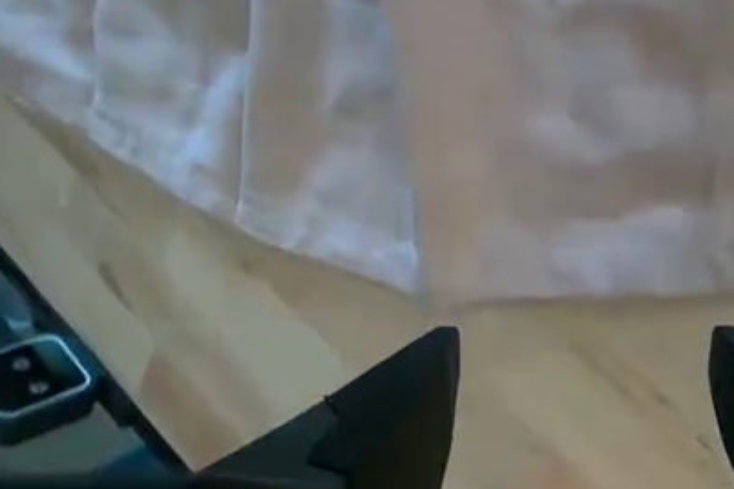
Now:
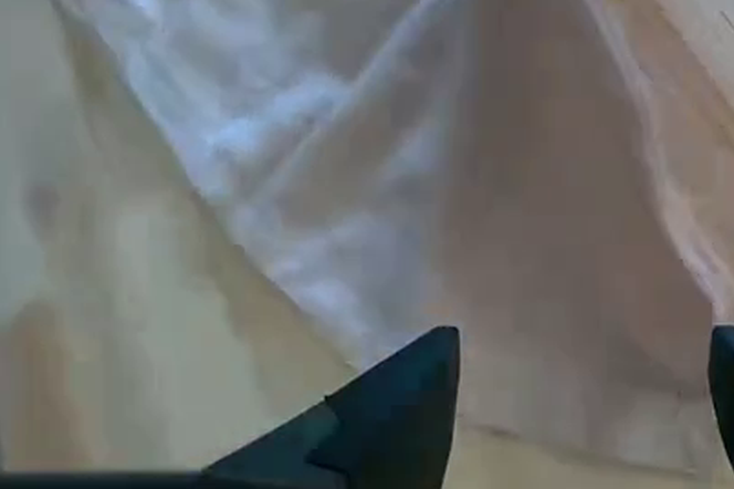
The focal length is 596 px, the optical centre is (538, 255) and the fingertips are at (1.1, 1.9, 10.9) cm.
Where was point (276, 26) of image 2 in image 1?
[171, 28]
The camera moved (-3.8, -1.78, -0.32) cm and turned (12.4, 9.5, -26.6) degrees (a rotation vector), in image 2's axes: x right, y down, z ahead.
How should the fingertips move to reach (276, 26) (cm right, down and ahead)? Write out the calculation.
Same point in image 1: (171, 28)
Lens distortion: small
Corrected for the turn = (171, 28) rotated by (-12.4, -9.5, 26.6) degrees = (184, -14)
Disparity in x = 184 − 276 = -92 px
Pixels from centre = 184 − 538 = -354 px
Depth = (focal length × move right − pixels from centre × move ahead) / disparity = (596 × (-3.8) − (-354) × (-0.32)) / (-92) = (-2264.8 − 113.28) / (-92) = -2378.08 / (-92) = 25.8 cm
Right of the camera = (x − centre x) × depth / focal length = (276 − 538) × 25.8 / 596 = -11.3 cm
Down from the camera = (y − centre y) × depth / focal length = (26 − 255) × 25.8 / 596 = -9.9 cm
Offset = (right, down, depth) − fingertips = (-11.3, -9.9, 25.8) − (1.1, 1.9, 10.9) = (-12.4, -11.8, 14.9) cm
Between the fingers? no
